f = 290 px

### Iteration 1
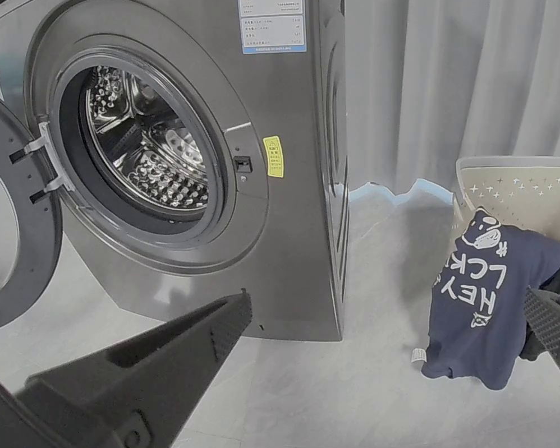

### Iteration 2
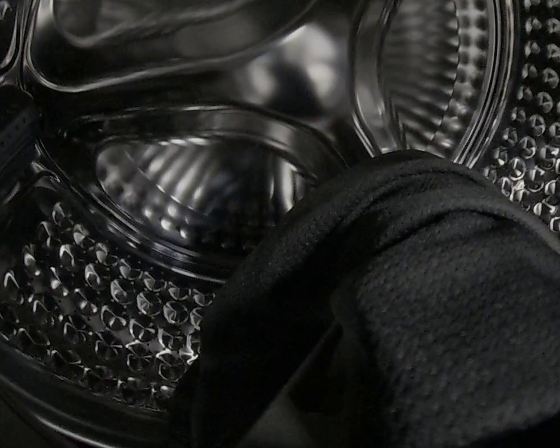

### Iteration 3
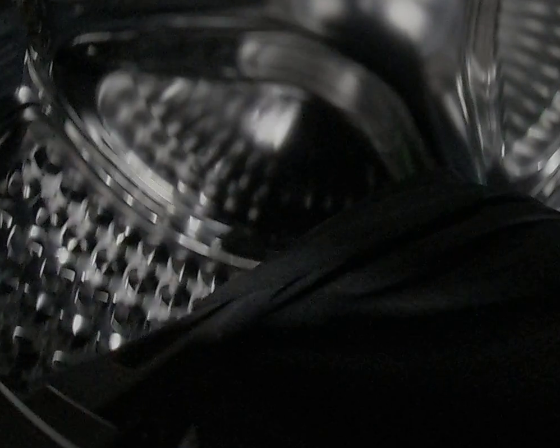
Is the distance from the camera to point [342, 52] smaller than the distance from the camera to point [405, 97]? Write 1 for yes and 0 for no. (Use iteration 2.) 1
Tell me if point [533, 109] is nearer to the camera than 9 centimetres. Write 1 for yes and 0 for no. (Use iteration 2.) 0
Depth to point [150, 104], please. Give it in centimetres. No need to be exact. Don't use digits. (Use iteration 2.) twenty-four centimetres
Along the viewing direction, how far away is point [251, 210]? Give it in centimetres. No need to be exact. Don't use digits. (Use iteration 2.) thirty-two centimetres
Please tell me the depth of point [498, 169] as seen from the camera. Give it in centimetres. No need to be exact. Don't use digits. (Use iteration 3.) twenty centimetres
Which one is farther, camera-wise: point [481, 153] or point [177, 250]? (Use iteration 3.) point [177, 250]
